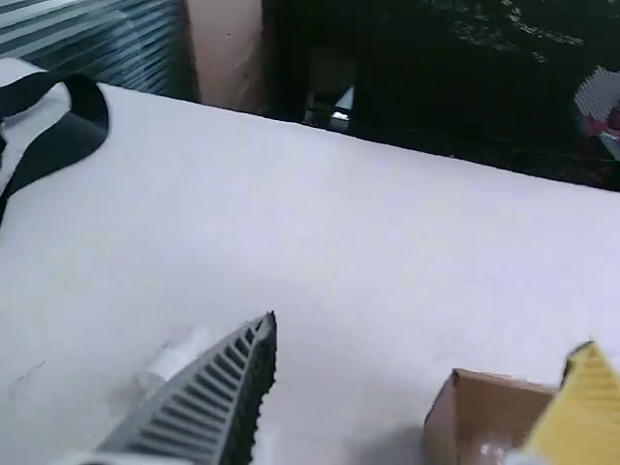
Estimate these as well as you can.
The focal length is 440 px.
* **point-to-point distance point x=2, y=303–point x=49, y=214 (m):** 0.083
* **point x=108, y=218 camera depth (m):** 0.323
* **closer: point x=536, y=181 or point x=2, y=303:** point x=2, y=303
